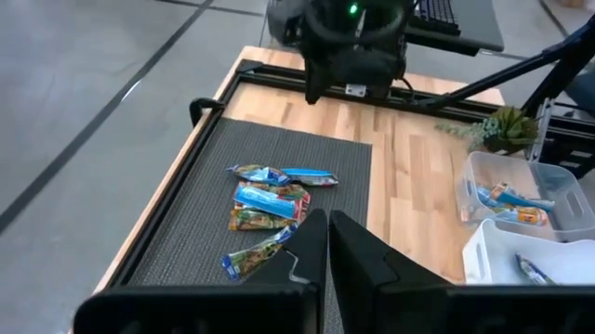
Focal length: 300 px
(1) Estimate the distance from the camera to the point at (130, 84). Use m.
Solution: 2.08
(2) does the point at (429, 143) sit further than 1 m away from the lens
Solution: No.
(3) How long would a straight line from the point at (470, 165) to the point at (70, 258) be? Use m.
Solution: 1.55
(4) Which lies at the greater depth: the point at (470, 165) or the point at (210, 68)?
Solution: point at (210, 68)
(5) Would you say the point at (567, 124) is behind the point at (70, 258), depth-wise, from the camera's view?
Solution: No.
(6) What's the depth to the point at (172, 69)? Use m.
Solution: 2.23
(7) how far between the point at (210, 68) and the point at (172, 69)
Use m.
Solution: 0.28
